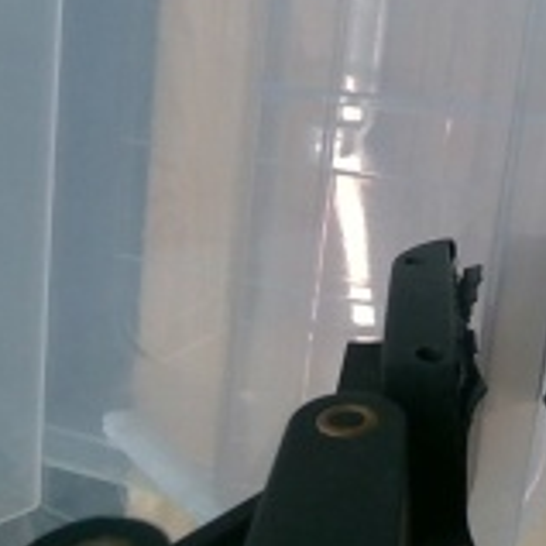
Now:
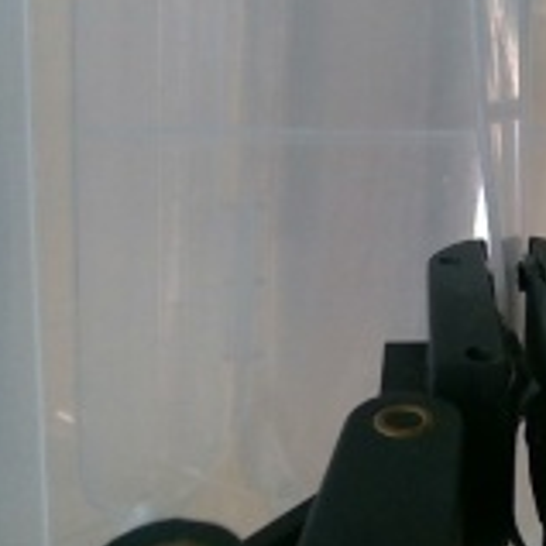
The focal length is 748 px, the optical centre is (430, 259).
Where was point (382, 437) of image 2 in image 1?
on the gripper
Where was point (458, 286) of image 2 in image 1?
on the gripper
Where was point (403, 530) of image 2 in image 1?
on the gripper
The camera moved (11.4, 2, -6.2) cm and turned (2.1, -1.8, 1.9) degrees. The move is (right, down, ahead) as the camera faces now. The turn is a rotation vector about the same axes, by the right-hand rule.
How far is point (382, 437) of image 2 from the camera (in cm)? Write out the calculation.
Match in image 1: it moves with the camera, so can't triangulate
Estimated depth ≈ 7.0 cm
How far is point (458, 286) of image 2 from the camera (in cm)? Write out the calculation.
Match in image 1: it moves with the camera, so can't triangulate
Estimated depth ≈ 10.3 cm
